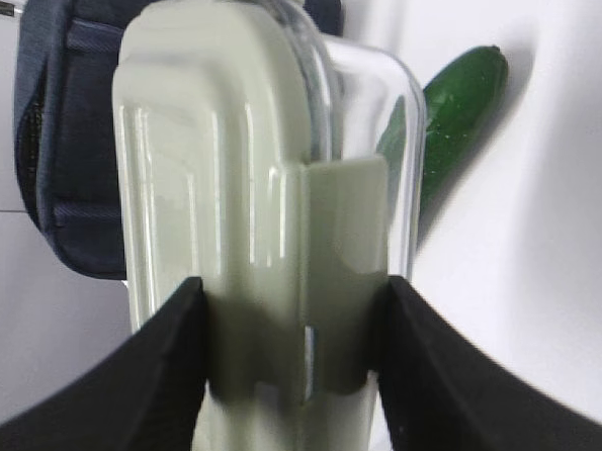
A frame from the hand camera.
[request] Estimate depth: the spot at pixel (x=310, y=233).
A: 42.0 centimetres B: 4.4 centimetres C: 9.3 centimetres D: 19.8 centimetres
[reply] C: 9.3 centimetres
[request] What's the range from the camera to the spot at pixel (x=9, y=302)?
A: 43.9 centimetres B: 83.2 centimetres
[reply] B: 83.2 centimetres
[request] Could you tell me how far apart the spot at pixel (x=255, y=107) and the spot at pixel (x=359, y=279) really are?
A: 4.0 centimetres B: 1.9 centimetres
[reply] A: 4.0 centimetres
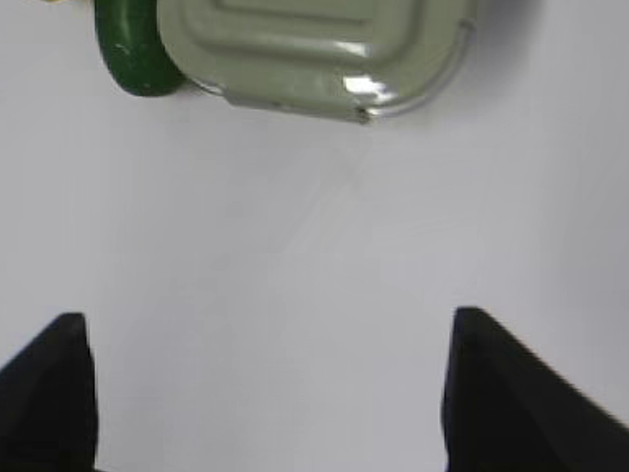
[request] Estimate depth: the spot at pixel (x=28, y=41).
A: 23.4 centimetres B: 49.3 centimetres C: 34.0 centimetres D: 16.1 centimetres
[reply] C: 34.0 centimetres
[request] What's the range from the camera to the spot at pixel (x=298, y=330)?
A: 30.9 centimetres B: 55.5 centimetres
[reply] A: 30.9 centimetres
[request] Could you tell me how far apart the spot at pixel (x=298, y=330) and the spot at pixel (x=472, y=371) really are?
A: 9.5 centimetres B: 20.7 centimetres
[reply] B: 20.7 centimetres
